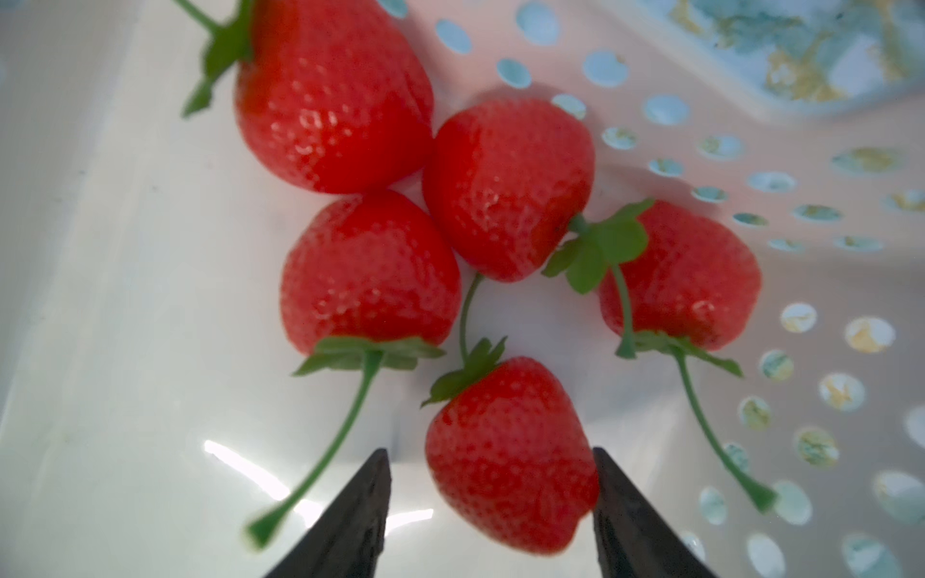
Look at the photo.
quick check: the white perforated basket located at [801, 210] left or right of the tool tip right
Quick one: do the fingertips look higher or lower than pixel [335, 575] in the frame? higher
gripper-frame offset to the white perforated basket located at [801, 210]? right 7.4 cm; up 6.9 cm; forward 1.2 cm
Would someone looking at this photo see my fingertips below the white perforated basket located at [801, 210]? yes
